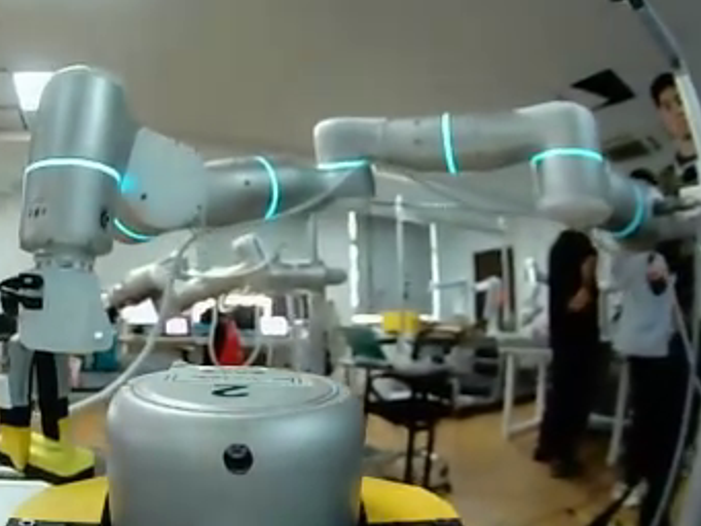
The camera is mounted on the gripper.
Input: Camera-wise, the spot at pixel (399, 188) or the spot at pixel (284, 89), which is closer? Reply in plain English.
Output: The spot at pixel (284, 89) is closer to the camera.
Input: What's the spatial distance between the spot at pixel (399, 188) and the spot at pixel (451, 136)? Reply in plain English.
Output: Somewhere around 454 cm.
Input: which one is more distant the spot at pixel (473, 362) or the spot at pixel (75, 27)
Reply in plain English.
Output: Looks like the spot at pixel (473, 362).
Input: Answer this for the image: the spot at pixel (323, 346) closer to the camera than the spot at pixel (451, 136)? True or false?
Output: False.
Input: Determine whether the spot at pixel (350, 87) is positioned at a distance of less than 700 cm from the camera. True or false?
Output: True.
